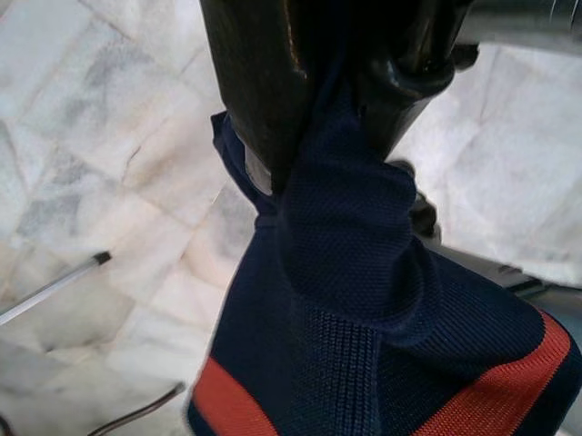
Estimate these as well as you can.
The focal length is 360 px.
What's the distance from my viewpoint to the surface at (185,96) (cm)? About 73.8 cm
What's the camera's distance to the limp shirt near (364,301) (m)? About 0.065 m
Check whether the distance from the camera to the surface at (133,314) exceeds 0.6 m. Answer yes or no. Yes
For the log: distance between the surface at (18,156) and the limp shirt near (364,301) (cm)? About 94.5 cm
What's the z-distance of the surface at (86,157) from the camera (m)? About 0.779 m
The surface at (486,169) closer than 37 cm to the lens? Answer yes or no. No
